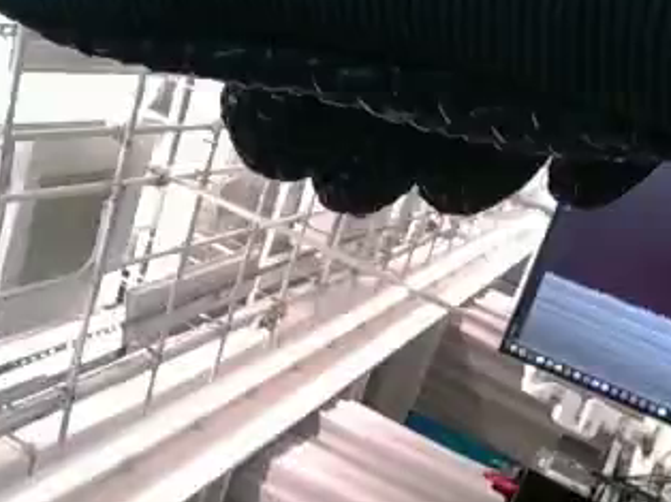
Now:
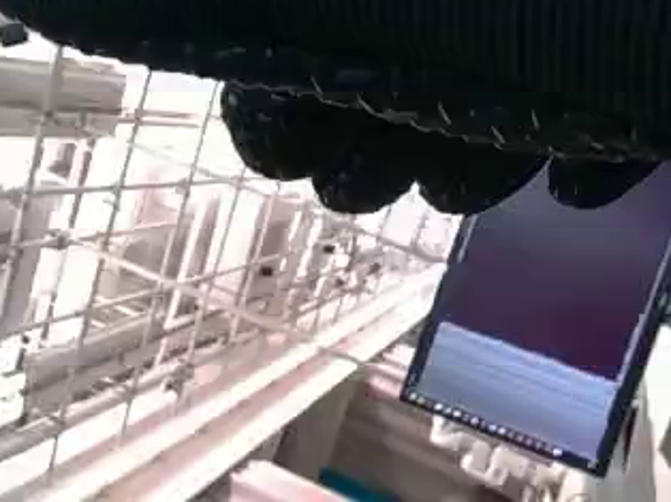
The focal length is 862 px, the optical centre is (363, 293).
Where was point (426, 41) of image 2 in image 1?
on the gripper
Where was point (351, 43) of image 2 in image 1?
on the gripper
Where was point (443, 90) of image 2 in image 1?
on the gripper
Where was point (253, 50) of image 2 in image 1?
on the gripper
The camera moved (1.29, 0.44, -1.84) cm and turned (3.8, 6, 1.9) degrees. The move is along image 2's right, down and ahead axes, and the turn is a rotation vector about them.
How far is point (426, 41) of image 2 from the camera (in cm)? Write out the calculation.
In image 1: it moves with the camera, so can't triangulate
Estimated depth ≈ 6.3 cm
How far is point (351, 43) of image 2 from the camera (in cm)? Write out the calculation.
In image 1: it moves with the camera, so can't triangulate
Estimated depth ≈ 6.5 cm
